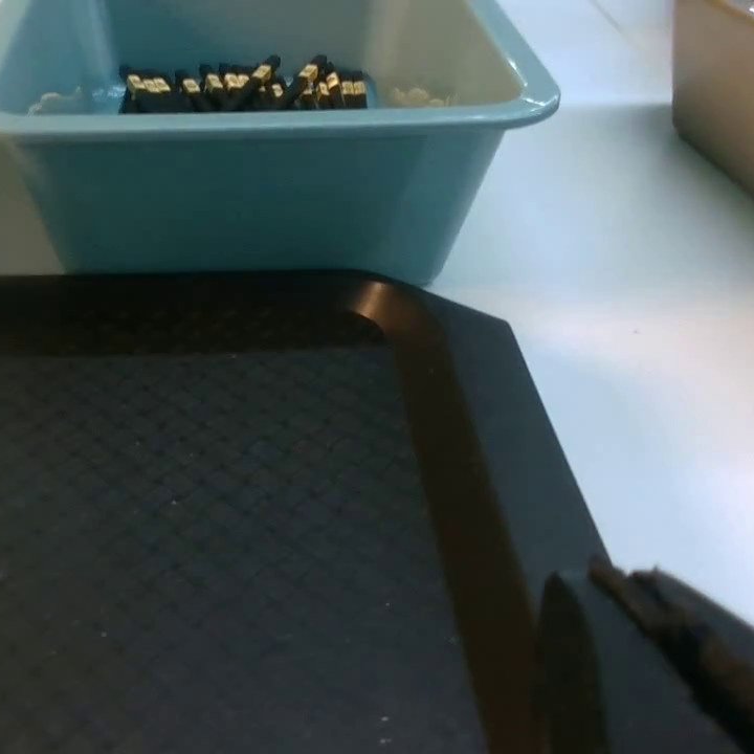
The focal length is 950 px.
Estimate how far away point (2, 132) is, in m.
0.358
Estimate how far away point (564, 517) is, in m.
0.289
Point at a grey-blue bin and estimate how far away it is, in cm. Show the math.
Location: (333, 186)
Edge pixels: (5, 141), (500, 141)
Size in the image = 500 − 5 = 495 px
Real size ≈ 19.5 cm
Depth = focal length × real size ÷ size in the image = 950 × 19.5 ÷ 495 = 37.4 cm
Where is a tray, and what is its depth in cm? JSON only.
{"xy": [40, 514], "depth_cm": 31.6}
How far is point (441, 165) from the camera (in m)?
0.392
